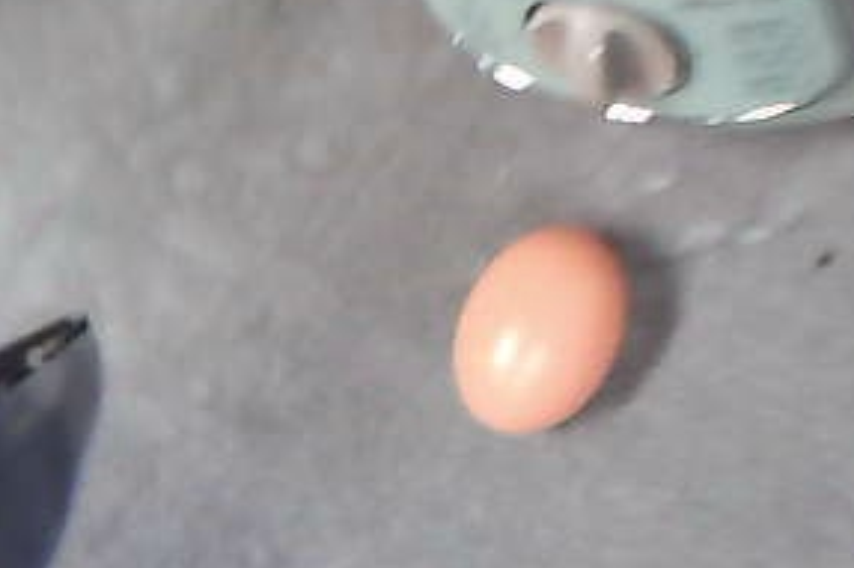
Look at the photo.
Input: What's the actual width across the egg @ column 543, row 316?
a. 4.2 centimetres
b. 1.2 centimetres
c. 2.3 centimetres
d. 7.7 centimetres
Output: a.
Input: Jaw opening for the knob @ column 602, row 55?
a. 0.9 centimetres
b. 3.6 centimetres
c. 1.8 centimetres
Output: b.
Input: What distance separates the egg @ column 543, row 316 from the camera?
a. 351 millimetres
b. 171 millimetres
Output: a.
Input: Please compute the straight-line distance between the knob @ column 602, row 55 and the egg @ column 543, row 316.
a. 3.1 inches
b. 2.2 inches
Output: a.
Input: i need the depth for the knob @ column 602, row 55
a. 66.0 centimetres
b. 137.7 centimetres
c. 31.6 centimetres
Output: c.
